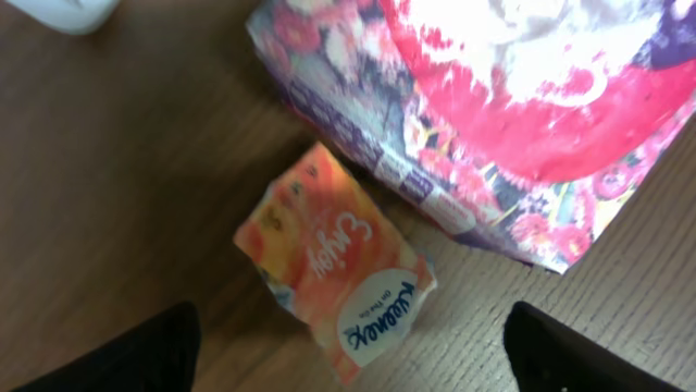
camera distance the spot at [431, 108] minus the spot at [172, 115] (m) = -0.067
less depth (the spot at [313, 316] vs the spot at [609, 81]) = spot at [609, 81]
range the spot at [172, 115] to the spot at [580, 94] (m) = 0.166
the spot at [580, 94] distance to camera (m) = 0.097
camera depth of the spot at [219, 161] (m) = 0.165
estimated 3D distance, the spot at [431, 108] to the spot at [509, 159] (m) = 0.026
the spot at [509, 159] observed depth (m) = 0.099
